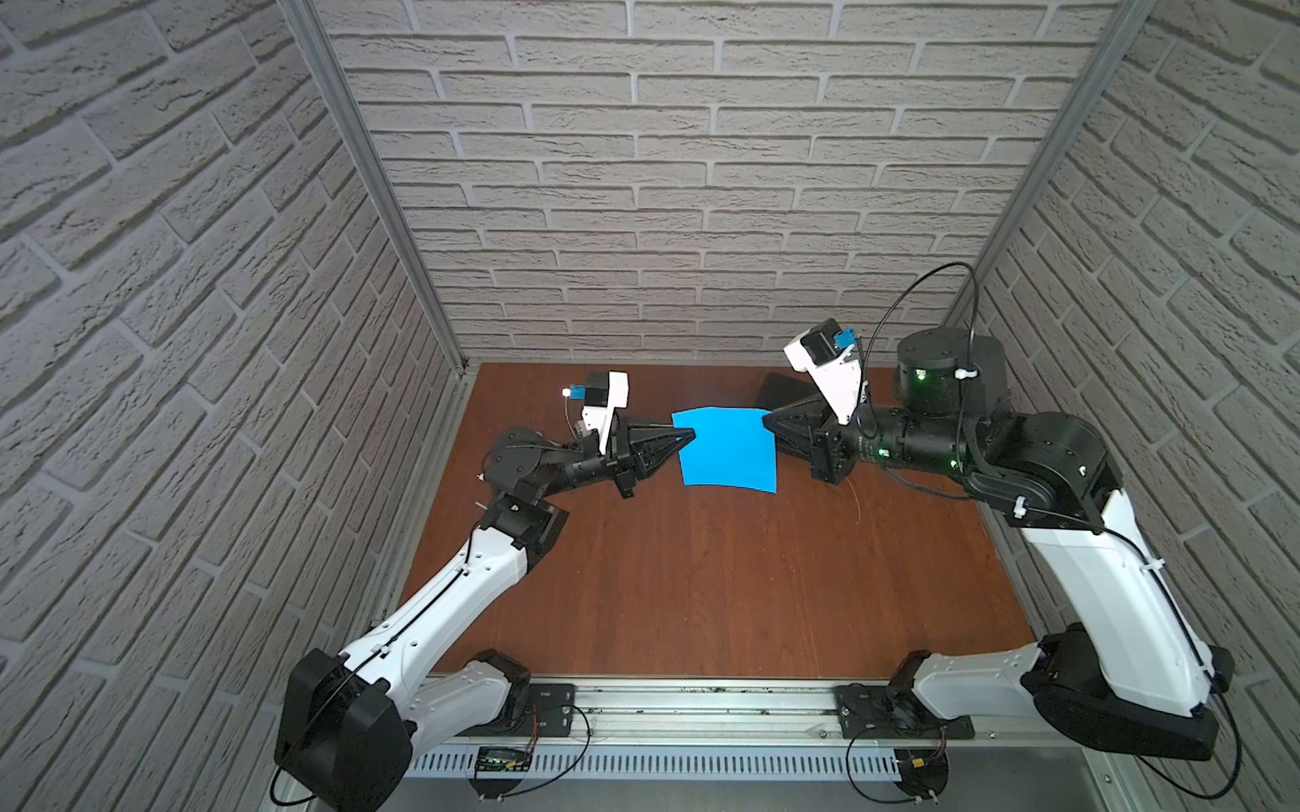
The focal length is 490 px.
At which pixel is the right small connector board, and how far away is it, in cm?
(923, 771), 70.6 cm
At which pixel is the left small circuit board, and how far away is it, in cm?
(504, 759), 73.8 cm
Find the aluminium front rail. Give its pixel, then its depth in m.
(611, 712), 0.771 m
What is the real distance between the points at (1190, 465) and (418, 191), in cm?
128.1
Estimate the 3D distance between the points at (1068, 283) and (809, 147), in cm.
49.7
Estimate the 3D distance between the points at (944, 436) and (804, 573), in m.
0.569
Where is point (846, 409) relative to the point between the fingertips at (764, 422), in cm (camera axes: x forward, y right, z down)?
-8.2, 6.1, -1.5
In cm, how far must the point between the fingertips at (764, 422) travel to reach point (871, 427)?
13.0
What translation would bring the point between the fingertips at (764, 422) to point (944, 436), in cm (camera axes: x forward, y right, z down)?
-14.5, 12.0, 0.8
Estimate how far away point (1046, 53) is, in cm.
76.0
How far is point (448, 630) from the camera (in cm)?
46.7
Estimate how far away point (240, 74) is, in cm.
61.9
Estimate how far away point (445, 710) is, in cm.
52.7
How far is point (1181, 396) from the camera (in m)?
0.638
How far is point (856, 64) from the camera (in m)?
0.770
